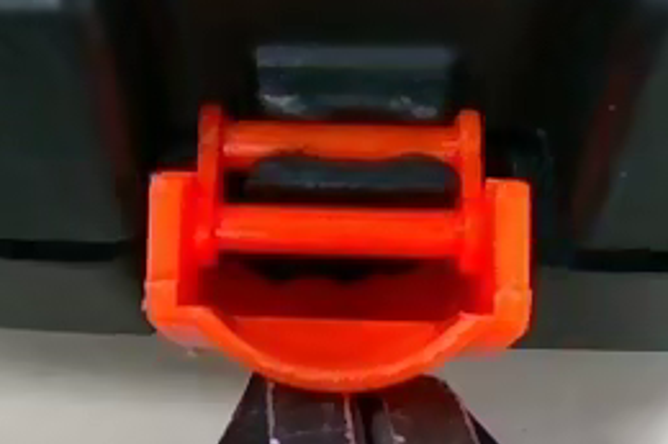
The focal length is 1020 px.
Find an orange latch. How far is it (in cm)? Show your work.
Location: (430, 286)
Endpoints: (147, 246), (530, 254)
Size in pixels = sqrt((530 - 147)**2 + (254 - 246)**2) = 383 px
Physical size ~ 2.7 cm
Distance = focal length * physical size / size in pixels = 1020 * 2.7 / 383 = 7.2 cm
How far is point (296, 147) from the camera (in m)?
0.073
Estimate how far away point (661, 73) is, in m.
0.061
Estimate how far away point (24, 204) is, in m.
0.074
